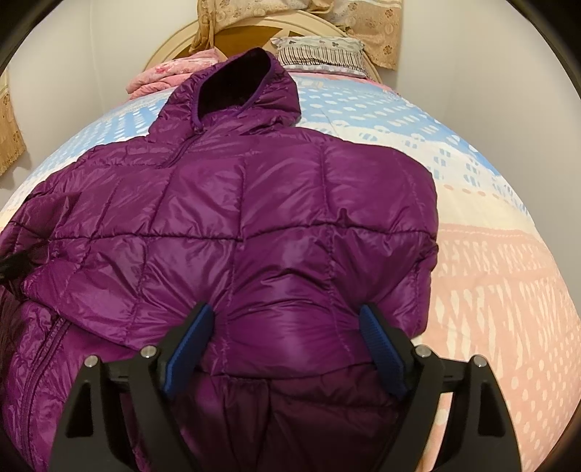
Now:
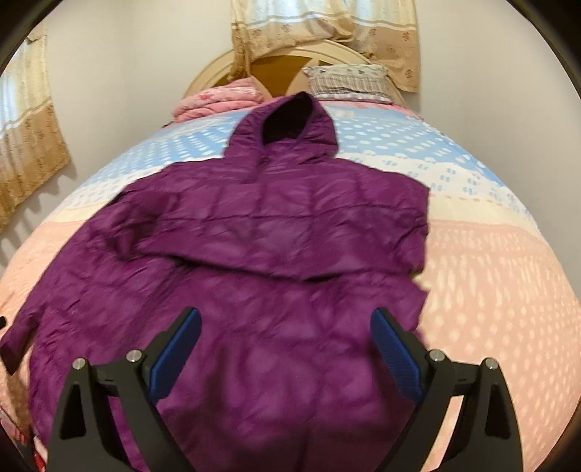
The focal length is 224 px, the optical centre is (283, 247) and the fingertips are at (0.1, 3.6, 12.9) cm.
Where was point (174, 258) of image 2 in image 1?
[50, 308]
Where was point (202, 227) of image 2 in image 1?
[85, 252]
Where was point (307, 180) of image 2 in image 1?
[243, 160]
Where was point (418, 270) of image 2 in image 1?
[417, 331]
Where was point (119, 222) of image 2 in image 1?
[7, 250]
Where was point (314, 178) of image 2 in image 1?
[254, 157]
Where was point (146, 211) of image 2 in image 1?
[36, 227]
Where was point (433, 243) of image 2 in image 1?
[439, 268]
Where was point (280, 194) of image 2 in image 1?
[192, 187]
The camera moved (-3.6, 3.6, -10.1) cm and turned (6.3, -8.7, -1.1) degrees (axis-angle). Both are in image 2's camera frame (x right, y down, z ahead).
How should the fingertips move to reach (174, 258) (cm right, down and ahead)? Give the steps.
Same point in image 1: (50, 308)
Lens distortion: too large to triangulate
Depth by eye ≈ 19.8 cm
Right of the camera ≈ -10.7 cm
Down from the camera ≈ 1.1 cm
From the fingertips = (right, down, depth) - fingertips = (-10.7, 1.1, 19.8) - (0.1, 3.6, 12.9) = (-10.8, -2.5, 6.9) cm
Between the fingers? no
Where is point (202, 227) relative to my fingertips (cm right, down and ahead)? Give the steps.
Same point in image 1: (85, 252)
Lens distortion: too large to triangulate
Depth by eye ≈ 22.5 cm
Right of the camera ≈ -8.6 cm
Down from the camera ≈ -2.1 cm
From the fingertips = (right, down, depth) - fingertips = (-8.6, -2.1, 22.5) - (0.1, 3.6, 12.9) = (-8.7, -5.7, 9.6) cm
Between the fingers? no
